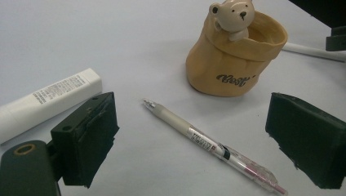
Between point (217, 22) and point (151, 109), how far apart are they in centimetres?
9.9

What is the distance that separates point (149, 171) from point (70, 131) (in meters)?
0.095

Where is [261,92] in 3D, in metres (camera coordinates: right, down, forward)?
(0.114, -0.007, 0.227)

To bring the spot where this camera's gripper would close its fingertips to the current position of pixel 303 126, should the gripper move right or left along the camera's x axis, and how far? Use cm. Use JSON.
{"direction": "right", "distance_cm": 4.5}

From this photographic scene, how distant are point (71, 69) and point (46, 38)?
64 millimetres

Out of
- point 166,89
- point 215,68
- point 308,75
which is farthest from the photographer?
point 308,75

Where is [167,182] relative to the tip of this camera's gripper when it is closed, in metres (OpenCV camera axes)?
(-0.014, 0.064, 0.027)

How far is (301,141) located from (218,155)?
0.087 m

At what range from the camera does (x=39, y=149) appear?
0.198ft

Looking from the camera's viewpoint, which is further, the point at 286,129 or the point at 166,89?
the point at 166,89

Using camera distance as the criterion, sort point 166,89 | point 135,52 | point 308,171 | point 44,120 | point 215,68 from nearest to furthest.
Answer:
point 308,171 < point 44,120 < point 215,68 < point 166,89 < point 135,52

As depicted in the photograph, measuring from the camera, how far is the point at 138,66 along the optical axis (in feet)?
0.699

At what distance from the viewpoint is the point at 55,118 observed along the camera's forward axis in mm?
152

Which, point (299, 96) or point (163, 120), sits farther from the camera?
point (299, 96)

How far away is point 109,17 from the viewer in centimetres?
26.7

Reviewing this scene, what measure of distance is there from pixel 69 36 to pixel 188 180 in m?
0.219

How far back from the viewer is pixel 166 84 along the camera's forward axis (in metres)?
0.203

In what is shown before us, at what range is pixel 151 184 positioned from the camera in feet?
0.445

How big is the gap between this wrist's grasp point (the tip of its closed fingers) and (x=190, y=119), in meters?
0.072

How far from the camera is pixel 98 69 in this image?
198 mm

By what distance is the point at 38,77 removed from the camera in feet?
0.577

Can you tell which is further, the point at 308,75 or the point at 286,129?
the point at 308,75

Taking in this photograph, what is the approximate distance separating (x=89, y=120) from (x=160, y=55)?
177 millimetres

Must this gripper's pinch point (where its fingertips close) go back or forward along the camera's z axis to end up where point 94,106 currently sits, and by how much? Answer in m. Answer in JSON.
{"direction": "back", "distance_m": 0.033}

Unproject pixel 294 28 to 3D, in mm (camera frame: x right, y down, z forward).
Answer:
(262, -150, 377)

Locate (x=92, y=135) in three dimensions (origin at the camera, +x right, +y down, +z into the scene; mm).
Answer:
(-33, 15, 72)

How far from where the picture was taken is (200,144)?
0.524 ft
